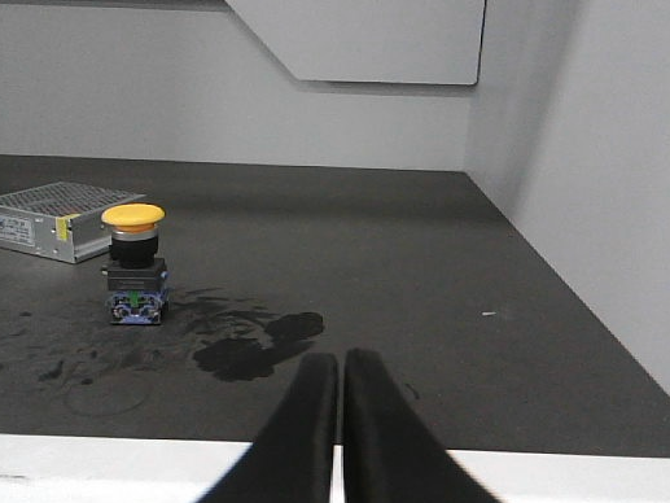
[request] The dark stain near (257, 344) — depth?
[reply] approximately 41.2cm
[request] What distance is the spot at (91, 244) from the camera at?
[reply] approximately 55.6cm
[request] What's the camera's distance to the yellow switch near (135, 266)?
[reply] approximately 42.4cm
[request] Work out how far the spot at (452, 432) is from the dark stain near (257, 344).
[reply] approximately 14.2cm
